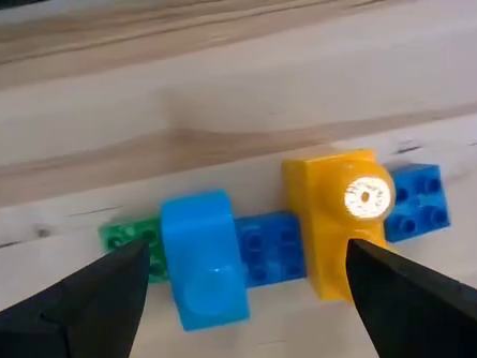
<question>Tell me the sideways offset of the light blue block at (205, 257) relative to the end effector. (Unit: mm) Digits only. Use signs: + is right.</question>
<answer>-16</answer>
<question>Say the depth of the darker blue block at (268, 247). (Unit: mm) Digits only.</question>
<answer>172</answer>
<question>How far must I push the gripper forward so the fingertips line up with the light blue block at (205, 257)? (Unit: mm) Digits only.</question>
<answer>29</answer>
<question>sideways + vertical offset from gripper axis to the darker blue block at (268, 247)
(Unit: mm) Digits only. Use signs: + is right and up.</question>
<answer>[14, -27]</answer>
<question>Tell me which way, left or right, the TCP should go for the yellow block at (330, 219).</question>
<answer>right</answer>
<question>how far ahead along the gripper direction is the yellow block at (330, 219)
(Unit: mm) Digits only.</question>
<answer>42</answer>
